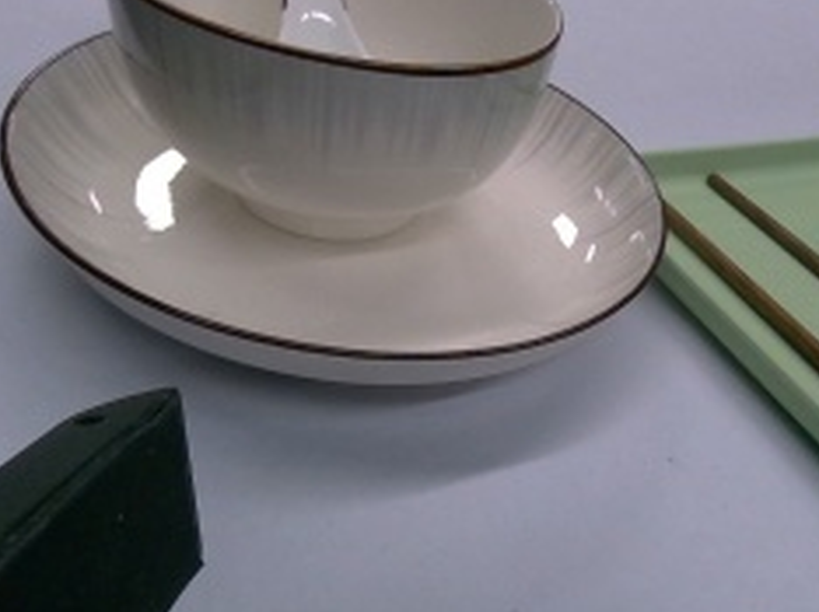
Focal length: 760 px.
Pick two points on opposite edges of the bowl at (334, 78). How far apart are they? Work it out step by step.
Real size ≈ 9.1 cm
Opposite edges: (155, 111), (533, 111)
Size in pixels = 533 - 155 = 378 px
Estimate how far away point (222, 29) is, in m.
0.155
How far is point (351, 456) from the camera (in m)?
0.183
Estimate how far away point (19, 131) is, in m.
0.190
